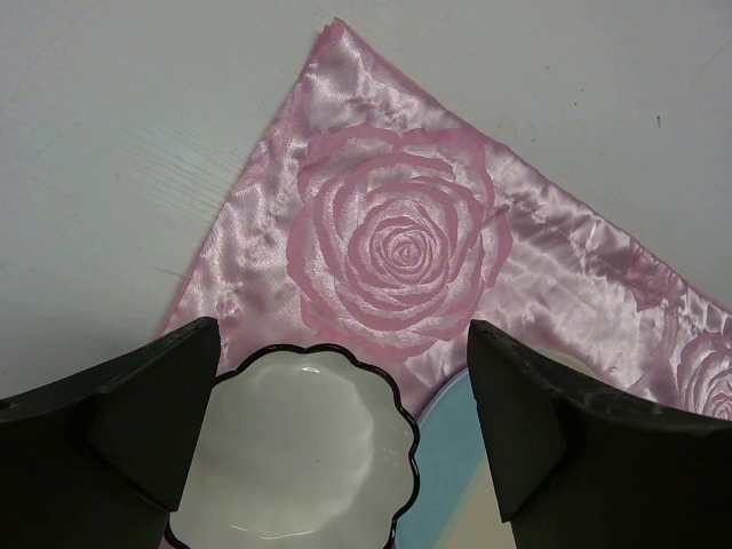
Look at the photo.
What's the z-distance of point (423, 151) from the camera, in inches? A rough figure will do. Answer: The camera is separated from point (423, 151) by 12 inches.
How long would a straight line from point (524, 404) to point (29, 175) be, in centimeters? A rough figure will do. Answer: Measured in 3D, the distance from point (524, 404) to point (29, 175) is 26 centimeters.
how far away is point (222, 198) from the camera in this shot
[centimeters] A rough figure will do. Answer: Relative to the camera, point (222, 198) sits at a depth of 27 centimeters.
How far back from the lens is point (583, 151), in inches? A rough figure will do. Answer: The distance from the camera to point (583, 151) is 14 inches.
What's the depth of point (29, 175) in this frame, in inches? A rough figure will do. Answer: Measured from the camera, point (29, 175) is 9 inches away.
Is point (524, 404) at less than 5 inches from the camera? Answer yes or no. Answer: Yes.
